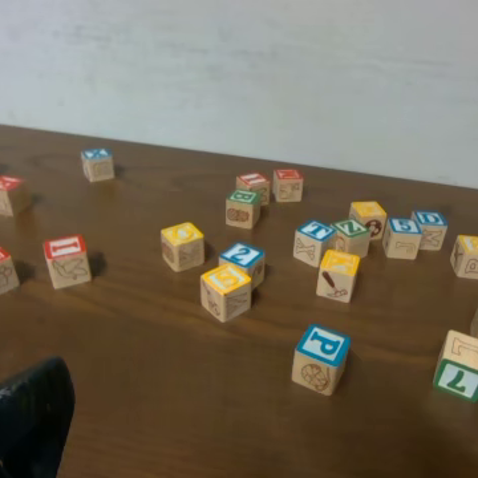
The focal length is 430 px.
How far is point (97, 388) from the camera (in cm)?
27.8
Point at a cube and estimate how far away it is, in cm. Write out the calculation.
Pixel: (320, 357)
Endpoints: (308, 388), (330, 331)
Apparent span = √((330 − 308)² + (388 − 331)²) = 61 px
Actual span ≈ 4.1 cm
Depth = focal length × actual span / apparent span = 430 × 4.1 / 61 = 28.9 cm
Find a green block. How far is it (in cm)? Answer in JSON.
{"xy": [458, 379], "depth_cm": 28.8}
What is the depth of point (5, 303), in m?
0.336
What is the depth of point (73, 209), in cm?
46.4
